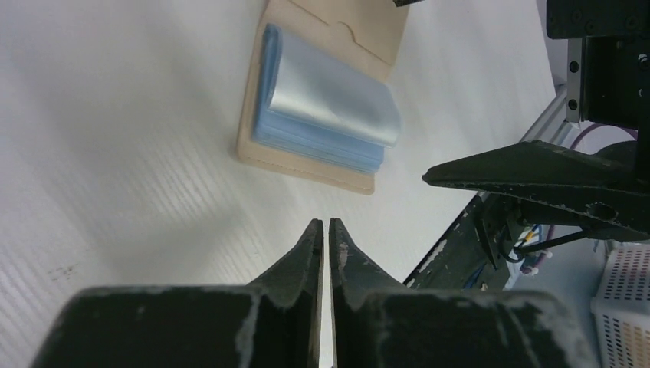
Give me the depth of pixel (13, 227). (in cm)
That's 12.4cm.
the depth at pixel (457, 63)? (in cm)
Looks like 32.9cm.
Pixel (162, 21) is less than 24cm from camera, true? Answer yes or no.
Yes.
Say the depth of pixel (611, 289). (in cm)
About 57.8cm.
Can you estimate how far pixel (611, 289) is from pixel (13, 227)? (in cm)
It's about 78.3cm.
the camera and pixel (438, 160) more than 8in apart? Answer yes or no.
Yes.
